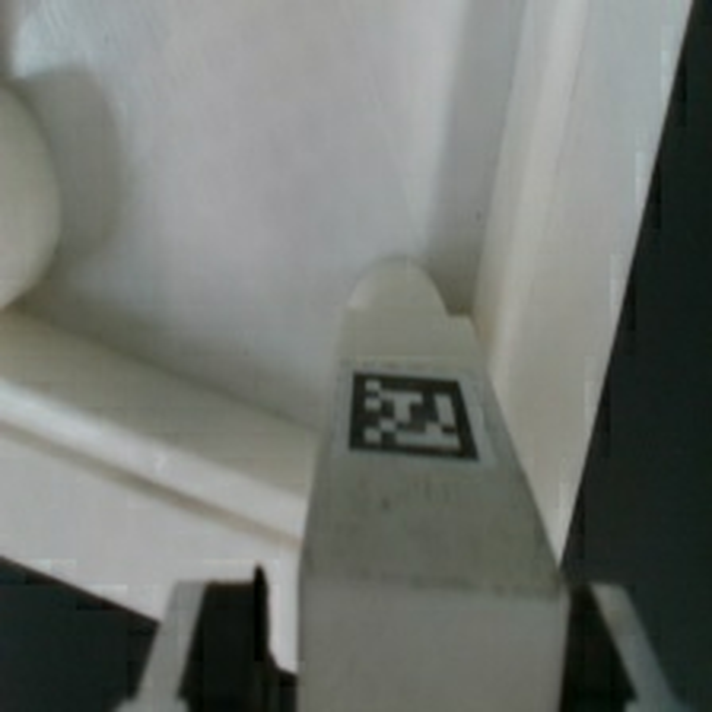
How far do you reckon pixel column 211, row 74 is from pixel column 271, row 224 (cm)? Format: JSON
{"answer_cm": 2.7}
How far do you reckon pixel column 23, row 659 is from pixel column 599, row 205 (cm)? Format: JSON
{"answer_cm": 19.6}
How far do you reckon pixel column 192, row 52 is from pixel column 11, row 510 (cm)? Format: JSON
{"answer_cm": 8.2}
